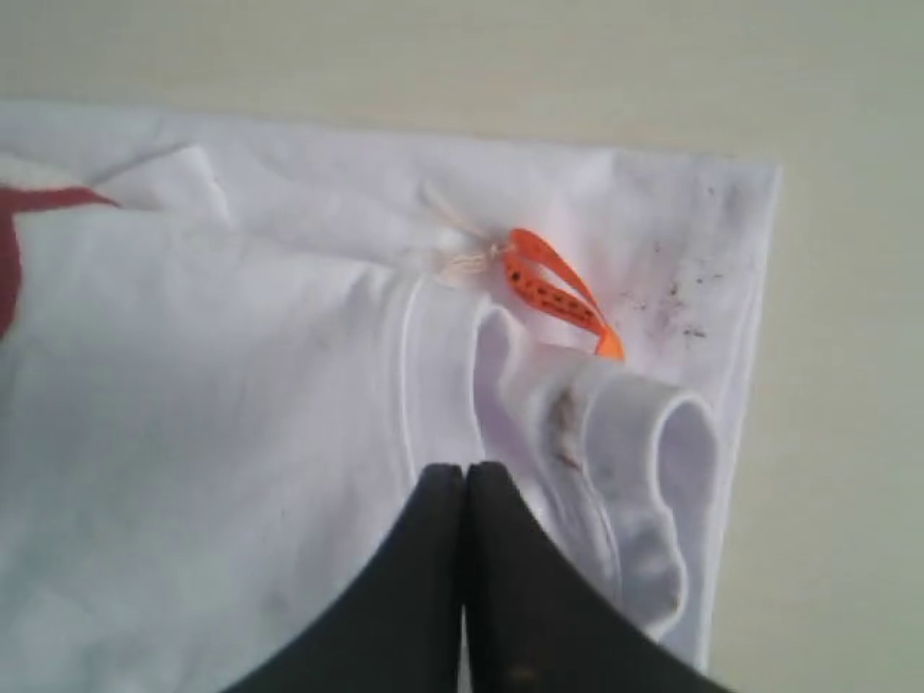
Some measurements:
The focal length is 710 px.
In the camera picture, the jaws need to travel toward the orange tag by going up.
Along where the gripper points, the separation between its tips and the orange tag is 9.9 centimeters.
